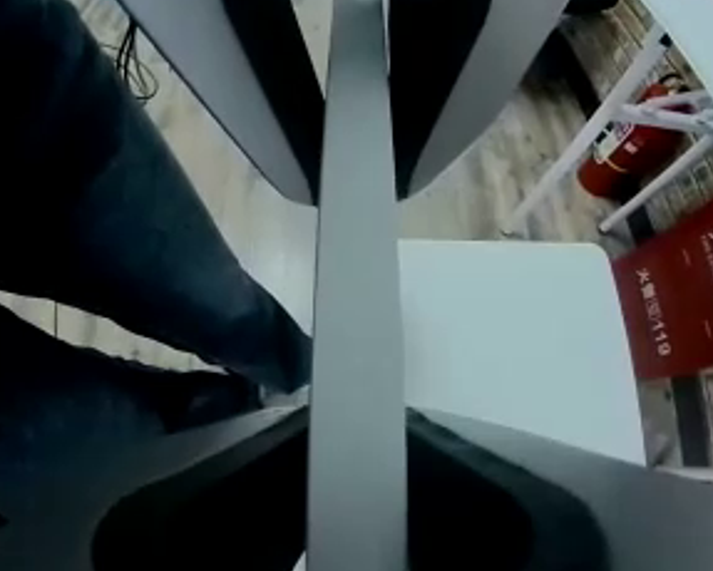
Q: Report the depth value at point [309, 11].
A) 196cm B) 126cm
A: B
Q: Which one is farther, camera-wise: point [373, 492] or point [662, 229]?
A) point [373, 492] B) point [662, 229]
A: B
Q: At what distance from the camera does point [396, 363] appear?
A) 16cm B) 8cm C) 4cm
A: B
Q: Report the depth value at point [664, 197].
A) 143cm B) 56cm C) 90cm D) 228cm
A: C
